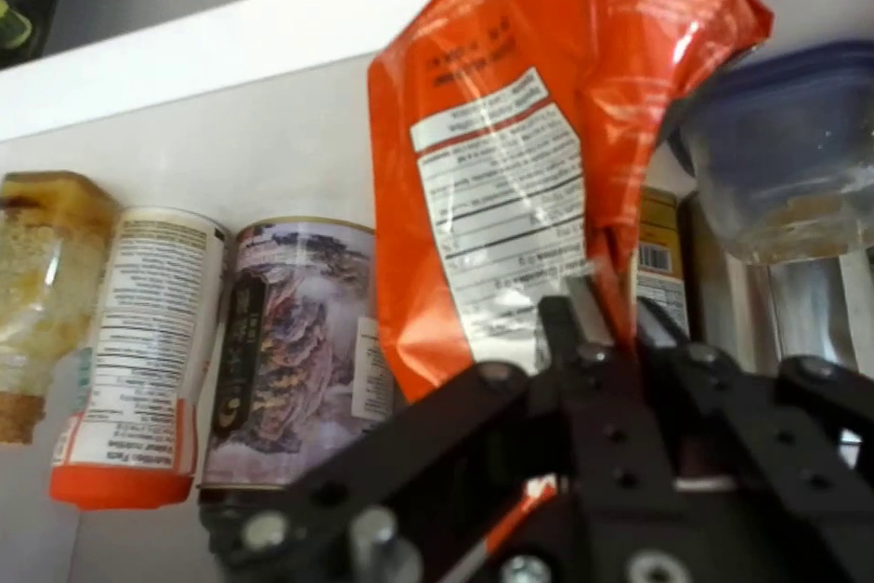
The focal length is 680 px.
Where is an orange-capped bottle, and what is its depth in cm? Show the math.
Position in the image: (145, 353)
Opposite edges: (117, 508), (169, 210)
Span in pixels = sqrt((169 - 117)^2 + (508 - 210)^2) = 303 px
Physical span ≈ 14.2 cm
Distance from the camera = focal length * physical span / span in pixels = 680 * 14.2 / 303 = 31.9 cm
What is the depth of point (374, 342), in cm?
35.3
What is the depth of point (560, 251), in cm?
16.3
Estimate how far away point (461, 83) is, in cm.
17.5
